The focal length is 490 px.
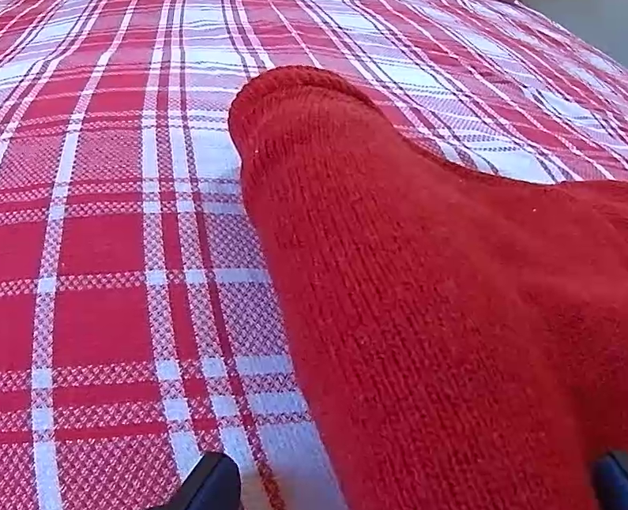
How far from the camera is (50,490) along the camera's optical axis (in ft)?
0.342

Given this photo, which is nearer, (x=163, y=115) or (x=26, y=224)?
(x=26, y=224)

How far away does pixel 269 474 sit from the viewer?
0.390 ft

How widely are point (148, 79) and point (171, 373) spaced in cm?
22.7

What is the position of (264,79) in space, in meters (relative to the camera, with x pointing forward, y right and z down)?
(0.193, -0.023, -0.073)

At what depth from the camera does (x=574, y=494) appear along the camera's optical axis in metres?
0.074

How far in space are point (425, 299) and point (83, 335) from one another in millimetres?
108

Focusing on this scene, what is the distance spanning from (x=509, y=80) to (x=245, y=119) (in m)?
0.346

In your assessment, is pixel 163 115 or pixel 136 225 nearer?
pixel 136 225

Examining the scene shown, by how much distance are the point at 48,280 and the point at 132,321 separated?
0.131 feet

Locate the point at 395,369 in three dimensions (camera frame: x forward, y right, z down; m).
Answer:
(0.095, 0.016, 0.023)

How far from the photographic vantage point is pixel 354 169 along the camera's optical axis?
13.7 cm

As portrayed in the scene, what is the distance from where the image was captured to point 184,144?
9.08 inches

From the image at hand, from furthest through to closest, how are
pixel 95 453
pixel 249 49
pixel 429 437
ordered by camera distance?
1. pixel 249 49
2. pixel 95 453
3. pixel 429 437

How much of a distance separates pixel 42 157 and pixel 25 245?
0.064 m

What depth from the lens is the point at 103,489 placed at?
0.108m

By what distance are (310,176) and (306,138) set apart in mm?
20

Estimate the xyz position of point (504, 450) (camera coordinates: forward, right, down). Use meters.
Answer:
(0.080, 0.035, 0.036)

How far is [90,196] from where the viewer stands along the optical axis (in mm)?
193

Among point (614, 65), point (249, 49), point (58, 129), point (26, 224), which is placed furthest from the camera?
point (614, 65)

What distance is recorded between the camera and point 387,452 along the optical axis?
0.284 feet

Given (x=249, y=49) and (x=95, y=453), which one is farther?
(x=249, y=49)

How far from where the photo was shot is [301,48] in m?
0.395
